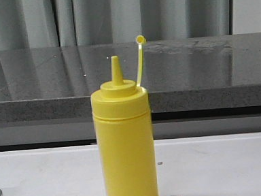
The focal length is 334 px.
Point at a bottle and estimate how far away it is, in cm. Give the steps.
Position in the image: (124, 154)
Opposite edges: (96, 137), (152, 132)
Apparent size = √((152 - 96)² + (137 - 132)²) = 56 px
Real size ≈ 6.0 cm
Distance from the camera = focal length · real size / apparent size = 334 · 6.0 / 56 = 35.8 cm
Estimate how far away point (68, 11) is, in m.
1.084
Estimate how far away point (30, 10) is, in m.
1.080
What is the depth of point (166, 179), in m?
0.495
